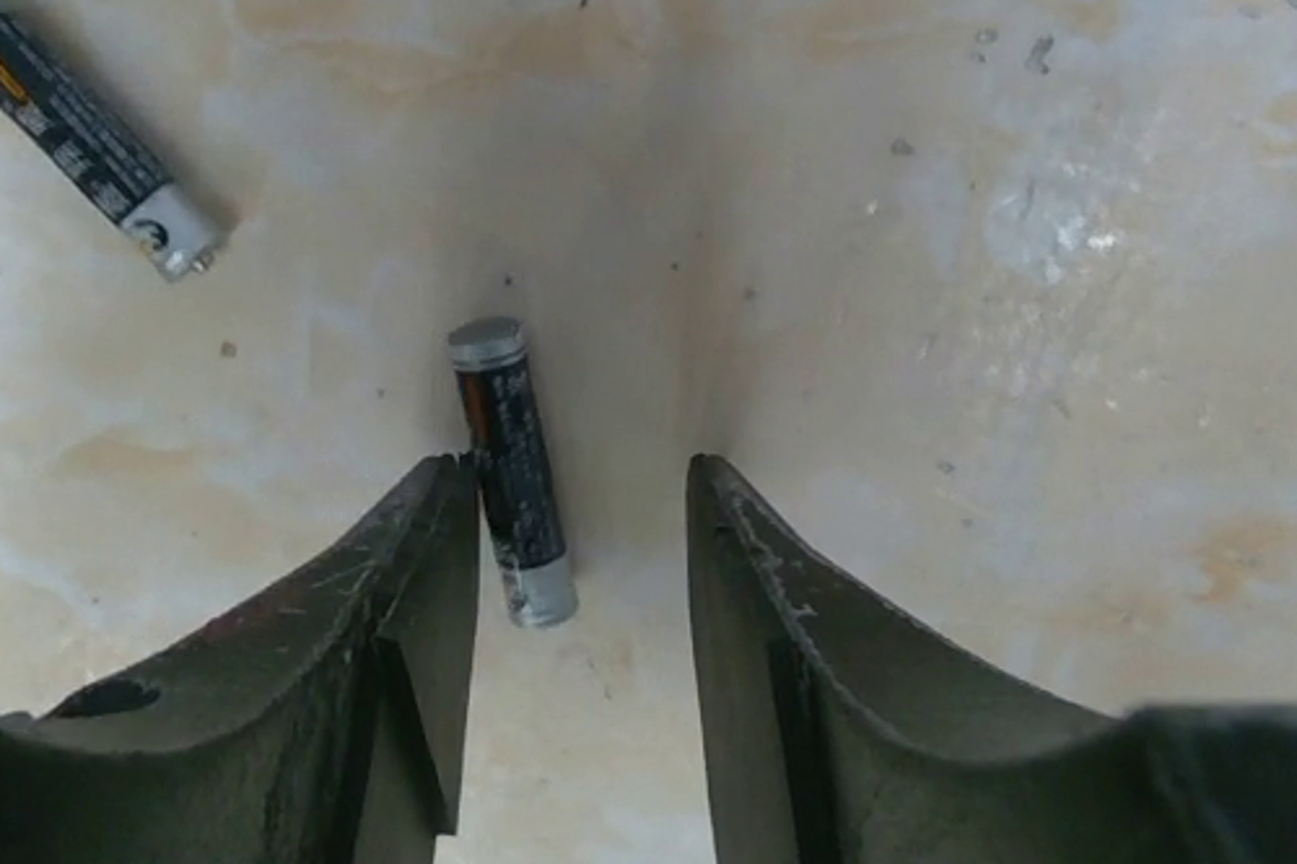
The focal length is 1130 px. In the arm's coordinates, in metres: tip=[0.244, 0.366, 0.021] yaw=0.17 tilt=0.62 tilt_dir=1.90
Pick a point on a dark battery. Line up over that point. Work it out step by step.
Dark battery: at (486, 341)
Spot straight below the gripper: (580, 460)
Gap right in the image ≈ -0.012 m
Gap up in the image ≈ 0.018 m
Image right, in the arm's axes = (cos(yaw), sin(yaw)) = (cos(0.17), sin(0.17)) = (0.986, 0.169)
Image up, in the arm's axes = (-sin(yaw), cos(yaw)) = (-0.169, 0.986)
Move = gap right × image right + gap up × image up = -0.012 × (0.986, 0.169) + 0.018 × (-0.169, 0.986) = (-0.015, 0.016) m
Target = tip + move = (0.244, 0.366) + (-0.015, 0.016) = (0.229, 0.382) m
Distance to move = √((-0.015)² + 0.016²) = 0.022 m
Lined up to begin with (within 0.02 m)? 0.022 ≥ 0.02, so no
